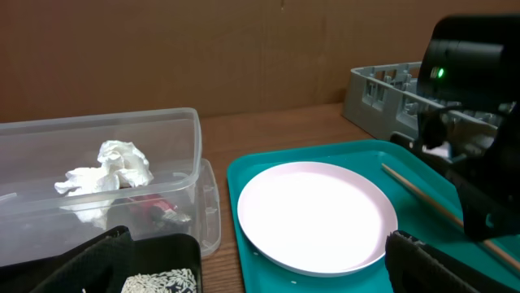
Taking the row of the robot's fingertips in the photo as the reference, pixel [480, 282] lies below it.
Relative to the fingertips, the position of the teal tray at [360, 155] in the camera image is higher.
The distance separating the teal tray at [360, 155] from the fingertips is 39.8 centimetres.
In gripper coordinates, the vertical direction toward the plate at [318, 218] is down.
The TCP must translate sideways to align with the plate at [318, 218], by 7.1 centimetres to the right.
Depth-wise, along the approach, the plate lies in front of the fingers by 18.3 centimetres.
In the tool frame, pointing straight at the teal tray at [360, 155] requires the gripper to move down.
